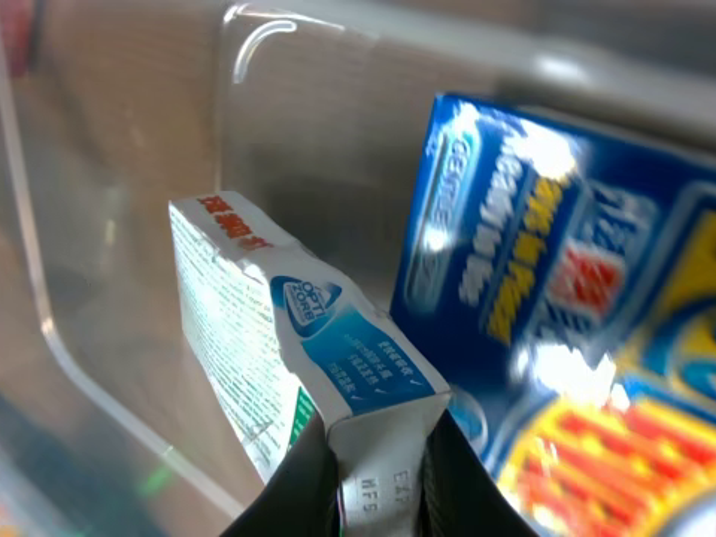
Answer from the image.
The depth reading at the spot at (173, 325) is 0.238 m.
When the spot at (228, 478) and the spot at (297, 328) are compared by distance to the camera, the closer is the spot at (297, 328).
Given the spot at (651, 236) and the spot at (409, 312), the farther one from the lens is the spot at (409, 312).
